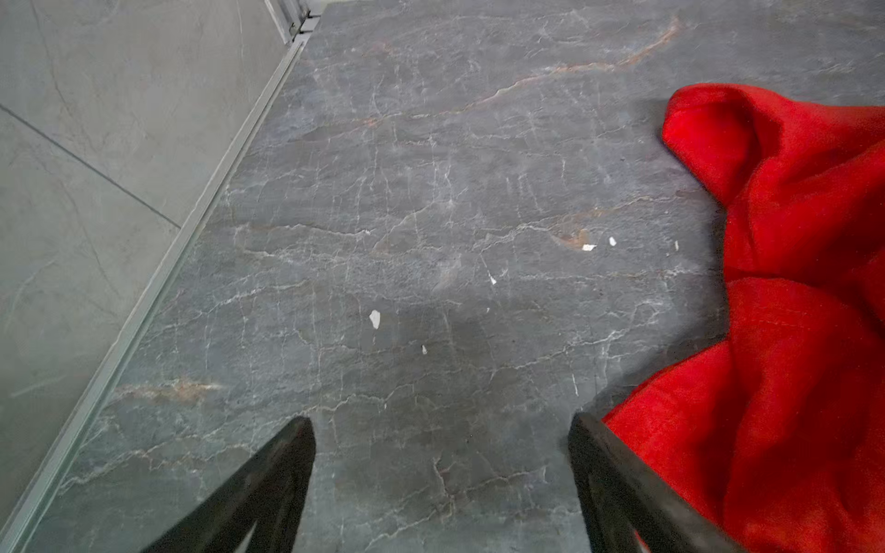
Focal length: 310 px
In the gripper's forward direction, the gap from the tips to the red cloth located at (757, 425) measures 1.7 centimetres.
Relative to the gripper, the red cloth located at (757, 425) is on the right.
